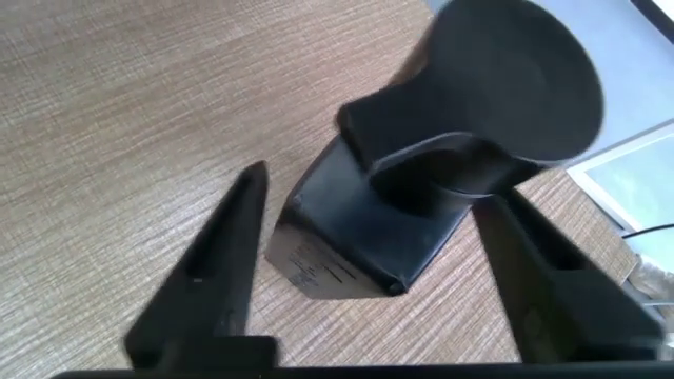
Camera distance of the point at <153, 231>? Roughly is fine.
=> 0.15m
How far is the point at <328, 107> from the point at <372, 36>? Roughly is fine.
=> 0.07m
How do the point at <372, 36> and the point at <193, 197> compare, which is closer to the camera?
=> The point at <193, 197>
Determine whether the point at <502, 332> is positioned at a distance of less than 0.4m from the camera. (Y/N)
=> Y
